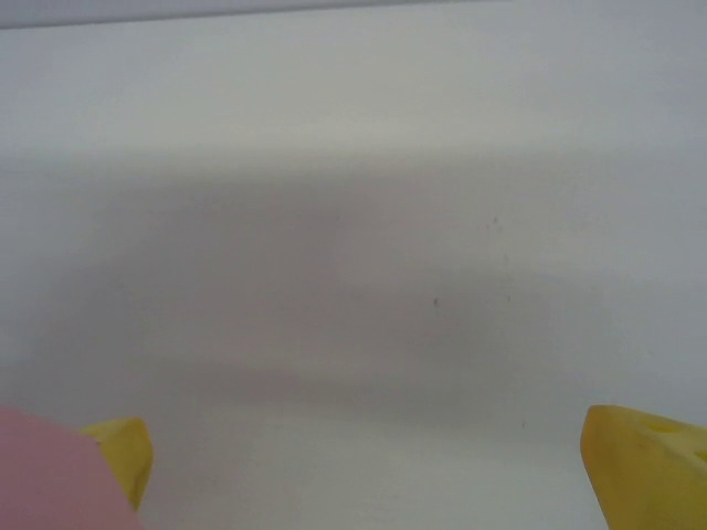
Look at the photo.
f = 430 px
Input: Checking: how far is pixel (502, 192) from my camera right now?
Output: Around 301 mm
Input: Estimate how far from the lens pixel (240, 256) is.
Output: Around 304 mm
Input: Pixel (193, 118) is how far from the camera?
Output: Around 385 mm
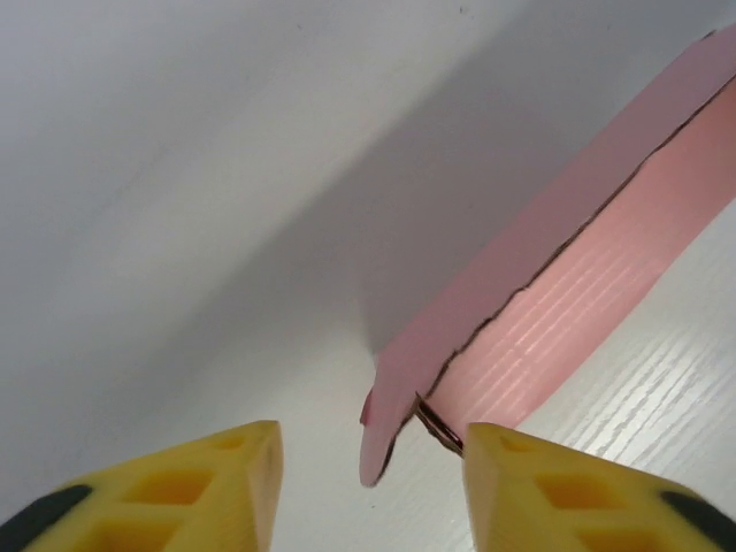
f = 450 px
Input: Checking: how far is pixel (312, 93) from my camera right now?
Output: Around 260 mm
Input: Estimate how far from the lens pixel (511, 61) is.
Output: Around 256 mm
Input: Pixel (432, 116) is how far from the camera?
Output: Around 253 mm
